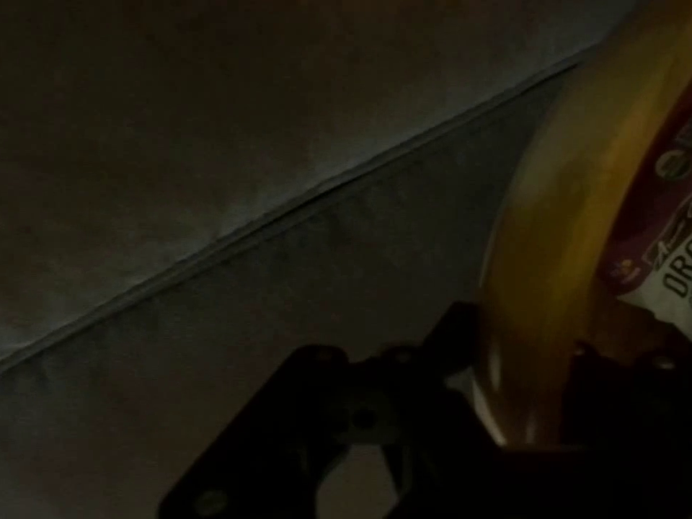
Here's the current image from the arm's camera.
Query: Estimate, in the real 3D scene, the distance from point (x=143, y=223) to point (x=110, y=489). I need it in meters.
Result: Close to 0.115 metres.
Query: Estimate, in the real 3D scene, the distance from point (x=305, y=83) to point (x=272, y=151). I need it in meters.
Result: Close to 0.026 metres.
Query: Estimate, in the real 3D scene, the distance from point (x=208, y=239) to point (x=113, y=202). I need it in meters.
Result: Close to 0.034 metres.
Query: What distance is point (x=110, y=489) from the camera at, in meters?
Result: That's 0.223 metres.
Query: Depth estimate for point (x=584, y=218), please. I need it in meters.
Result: Depth: 0.108 metres.
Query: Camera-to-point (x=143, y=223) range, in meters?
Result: Point (x=143, y=223) sits about 0.185 metres away.
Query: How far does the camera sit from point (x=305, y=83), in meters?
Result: Approximately 0.187 metres.
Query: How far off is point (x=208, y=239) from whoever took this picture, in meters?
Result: 0.198 metres, roughly.
